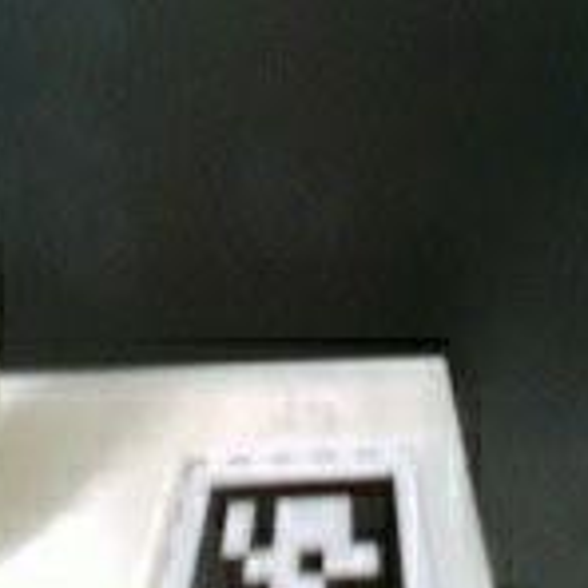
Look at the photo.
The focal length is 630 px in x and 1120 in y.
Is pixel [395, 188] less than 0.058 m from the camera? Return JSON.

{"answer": false}

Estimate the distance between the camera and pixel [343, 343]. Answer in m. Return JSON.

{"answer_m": 0.102}

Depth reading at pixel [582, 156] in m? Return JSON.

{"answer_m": 0.095}

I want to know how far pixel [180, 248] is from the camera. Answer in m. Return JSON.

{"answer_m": 0.101}

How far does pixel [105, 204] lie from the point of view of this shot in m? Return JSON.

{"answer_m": 0.101}

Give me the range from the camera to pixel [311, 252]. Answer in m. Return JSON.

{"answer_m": 0.100}

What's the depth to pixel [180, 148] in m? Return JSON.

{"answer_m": 0.099}

